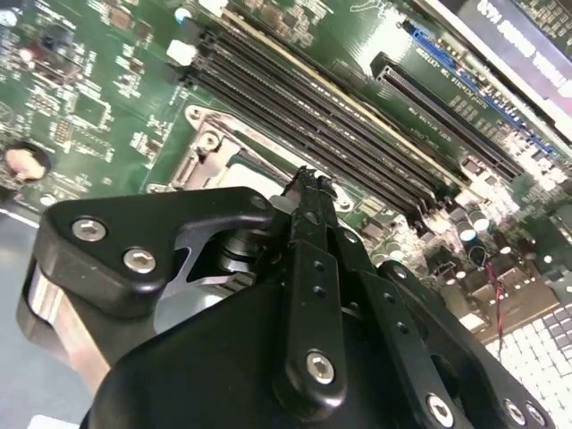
[request] Which is the more distant of the spot at (74, 283) and the socket at (207, 147)?
[reply] socket at (207, 147)
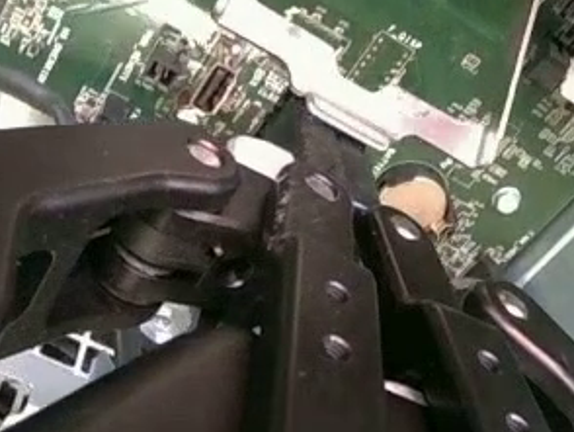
[request] Which is the more distant of the spot at (397, 386) and the spot at (451, 24)?
[reply] spot at (451, 24)
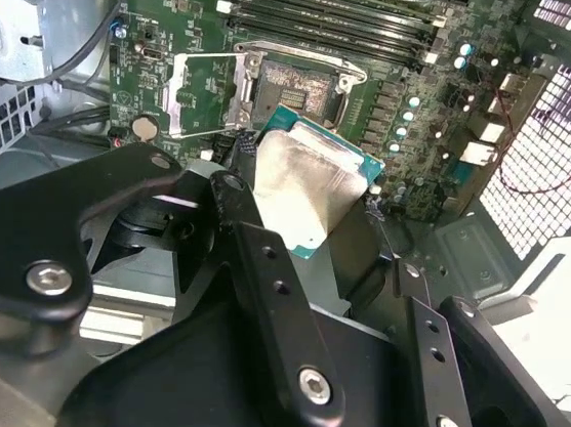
[request] Which is the more distant of the cpu cover at (199, 94) and the spot at (29, 228)?
[reply] cpu cover at (199, 94)
